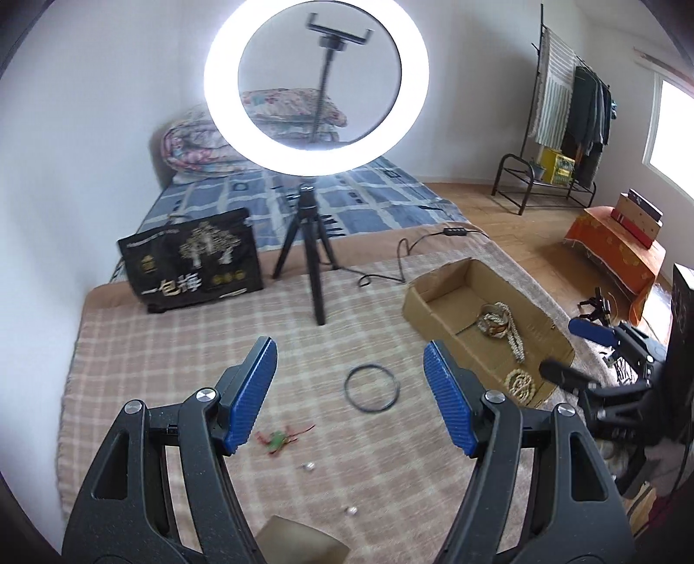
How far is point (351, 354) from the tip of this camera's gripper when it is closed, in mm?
240

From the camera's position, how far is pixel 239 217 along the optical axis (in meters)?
0.37

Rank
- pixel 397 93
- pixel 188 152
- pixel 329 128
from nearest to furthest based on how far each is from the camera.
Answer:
pixel 397 93 < pixel 188 152 < pixel 329 128

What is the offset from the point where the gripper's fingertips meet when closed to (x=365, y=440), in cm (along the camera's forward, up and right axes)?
(13.4, -15.6, 2.0)

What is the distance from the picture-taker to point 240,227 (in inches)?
14.86

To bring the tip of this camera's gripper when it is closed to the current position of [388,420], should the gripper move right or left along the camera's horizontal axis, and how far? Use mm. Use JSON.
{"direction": "right", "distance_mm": 49}

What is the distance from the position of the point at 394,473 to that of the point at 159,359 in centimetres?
35.3

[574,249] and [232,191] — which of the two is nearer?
[232,191]

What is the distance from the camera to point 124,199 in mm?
554

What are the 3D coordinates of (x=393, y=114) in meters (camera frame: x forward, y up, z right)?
(0.283, 0.196, 0.056)

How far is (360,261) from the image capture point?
51.8 centimetres

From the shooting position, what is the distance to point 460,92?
4.639 ft

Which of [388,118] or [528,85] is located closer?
[388,118]

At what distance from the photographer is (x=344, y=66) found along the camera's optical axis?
116.9 centimetres

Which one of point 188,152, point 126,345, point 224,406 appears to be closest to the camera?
point 224,406

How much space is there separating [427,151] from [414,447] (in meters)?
1.84

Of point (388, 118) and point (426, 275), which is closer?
point (388, 118)

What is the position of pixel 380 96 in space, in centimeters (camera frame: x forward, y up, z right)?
(134.7, 107.1, 19.7)

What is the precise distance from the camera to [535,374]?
0.32 meters

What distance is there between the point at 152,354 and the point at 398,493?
383 mm

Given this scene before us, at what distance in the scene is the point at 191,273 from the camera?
1.221 feet

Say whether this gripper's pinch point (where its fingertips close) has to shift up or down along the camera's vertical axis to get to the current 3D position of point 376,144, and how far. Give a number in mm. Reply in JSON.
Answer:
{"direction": "up", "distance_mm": 198}

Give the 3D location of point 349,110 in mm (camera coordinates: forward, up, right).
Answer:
(1364, 961, 8)

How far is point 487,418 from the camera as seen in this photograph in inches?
2.57

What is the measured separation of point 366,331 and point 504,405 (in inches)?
12.88

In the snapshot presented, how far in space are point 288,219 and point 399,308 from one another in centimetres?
39.2

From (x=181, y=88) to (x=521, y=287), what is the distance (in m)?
1.65
